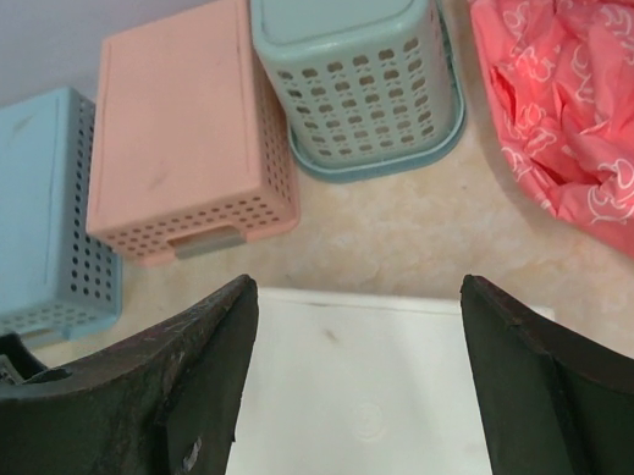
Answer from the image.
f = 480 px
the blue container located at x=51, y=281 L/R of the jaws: left
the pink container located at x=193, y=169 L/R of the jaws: left
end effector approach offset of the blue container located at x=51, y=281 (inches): 6.7
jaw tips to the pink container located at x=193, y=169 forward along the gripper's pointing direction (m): 0.262
